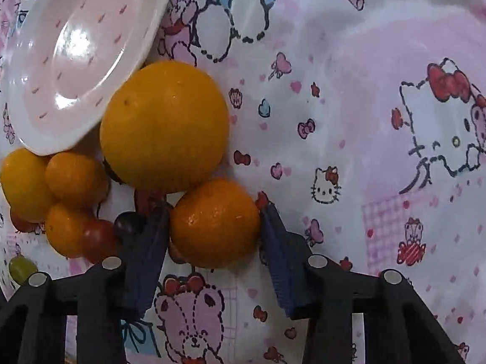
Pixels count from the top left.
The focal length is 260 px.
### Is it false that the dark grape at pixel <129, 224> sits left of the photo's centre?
no

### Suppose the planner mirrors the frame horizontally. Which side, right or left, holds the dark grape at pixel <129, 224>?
right

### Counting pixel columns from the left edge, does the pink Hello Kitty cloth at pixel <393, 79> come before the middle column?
no

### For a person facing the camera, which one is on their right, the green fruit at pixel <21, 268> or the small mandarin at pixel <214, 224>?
the green fruit

